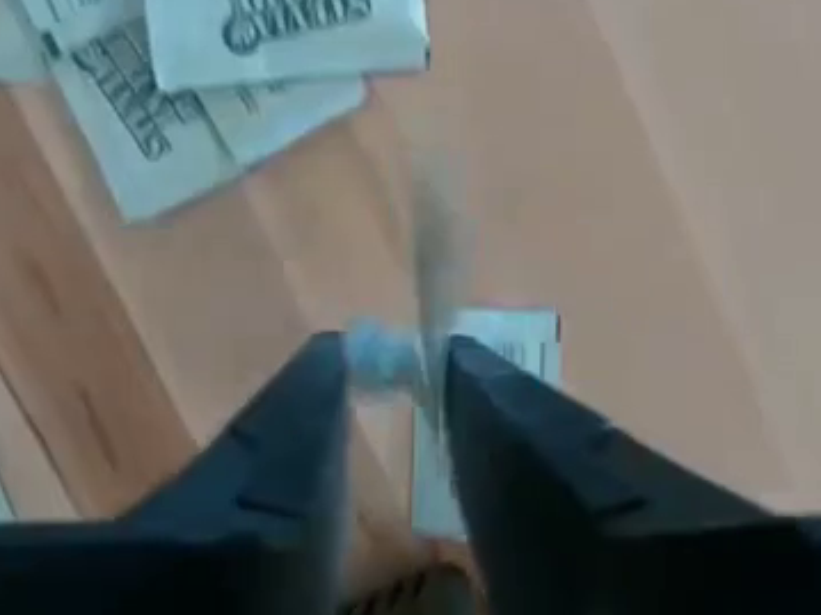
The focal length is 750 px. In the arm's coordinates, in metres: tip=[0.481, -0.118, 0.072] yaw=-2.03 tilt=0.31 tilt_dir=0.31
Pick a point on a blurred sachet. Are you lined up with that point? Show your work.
Blurred sachet: pixel (440, 257)
Where the gripper would land: (444, 271)
Offset right in the picture ~ -0.002 m
Offset up in the picture ~ 0.004 m
Picture right, in the arm's axes = (cos(yaw), sin(yaw)) = (cos(-2.03), sin(-2.03)) = (-0.443, -0.896)
Picture up, in the arm's axes = (-sin(yaw), cos(yaw)) = (0.896, -0.443)
Move = offset right * picture right + offset up * picture up = -0.002 * (-0.443, -0.896) + 0.004 * (0.896, -0.443) = (0.004, 0.000) m
Target = tip + move = (0.481, -0.118) + (0.004, 0.000) = (0.485, -0.118) m
Length of the move = sqrt(0.004**2 + 0.000**2) = 0.004 m
Lined up (within 0.02 m)? 0.004 < 0.02, so yes
